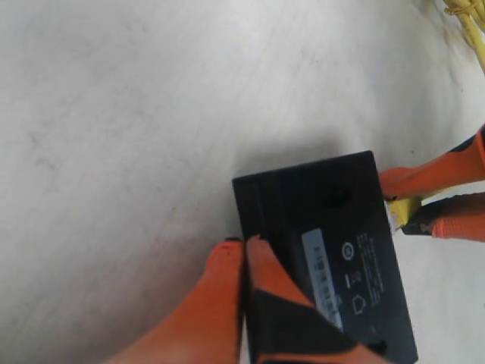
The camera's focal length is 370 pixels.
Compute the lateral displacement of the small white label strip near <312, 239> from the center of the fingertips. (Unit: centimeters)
2.1 centimeters right.
